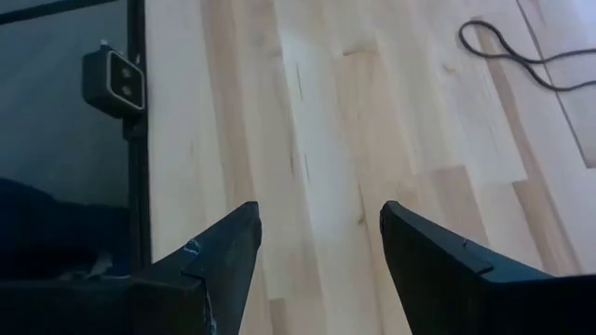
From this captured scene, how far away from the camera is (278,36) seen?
0.982ft

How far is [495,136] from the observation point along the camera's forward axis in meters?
0.250

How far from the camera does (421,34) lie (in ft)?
0.921

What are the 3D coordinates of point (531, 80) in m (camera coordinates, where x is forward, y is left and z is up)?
(0.258, -0.201, 0.075)

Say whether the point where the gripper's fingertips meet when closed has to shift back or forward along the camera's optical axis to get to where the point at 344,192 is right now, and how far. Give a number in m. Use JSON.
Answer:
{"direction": "forward", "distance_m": 0.146}

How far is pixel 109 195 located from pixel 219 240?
10.13 inches

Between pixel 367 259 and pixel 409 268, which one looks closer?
pixel 409 268

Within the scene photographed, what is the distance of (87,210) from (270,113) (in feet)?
0.631

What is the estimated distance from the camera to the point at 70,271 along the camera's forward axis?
0.267 m

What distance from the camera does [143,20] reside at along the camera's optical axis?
32.5 centimetres

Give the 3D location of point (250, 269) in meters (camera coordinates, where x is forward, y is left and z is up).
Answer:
(0.092, 0.014, -0.031)

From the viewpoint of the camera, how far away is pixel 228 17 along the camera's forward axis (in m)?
0.312

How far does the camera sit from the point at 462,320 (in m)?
0.064

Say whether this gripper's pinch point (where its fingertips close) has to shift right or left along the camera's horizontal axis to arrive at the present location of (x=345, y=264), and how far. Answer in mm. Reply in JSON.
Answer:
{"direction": "right", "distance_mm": 28}

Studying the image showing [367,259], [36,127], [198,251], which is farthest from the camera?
[36,127]

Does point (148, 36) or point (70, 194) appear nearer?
point (70, 194)

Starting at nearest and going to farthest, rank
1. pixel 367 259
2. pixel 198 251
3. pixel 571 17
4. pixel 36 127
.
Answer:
1. pixel 198 251
2. pixel 367 259
3. pixel 571 17
4. pixel 36 127

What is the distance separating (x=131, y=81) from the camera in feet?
0.904

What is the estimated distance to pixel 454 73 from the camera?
0.268 m

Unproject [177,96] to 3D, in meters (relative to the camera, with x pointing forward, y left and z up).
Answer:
(0.297, 0.117, 0.070)

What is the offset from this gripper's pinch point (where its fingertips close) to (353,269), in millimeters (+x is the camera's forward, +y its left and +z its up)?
(130, -34, -62)

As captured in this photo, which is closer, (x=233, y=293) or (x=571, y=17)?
(x=233, y=293)

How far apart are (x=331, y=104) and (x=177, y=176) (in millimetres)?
155

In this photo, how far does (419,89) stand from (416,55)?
0.035 metres

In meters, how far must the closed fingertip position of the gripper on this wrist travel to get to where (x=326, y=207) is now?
0.146

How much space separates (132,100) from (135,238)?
12.3 centimetres

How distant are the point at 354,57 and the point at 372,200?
135 mm
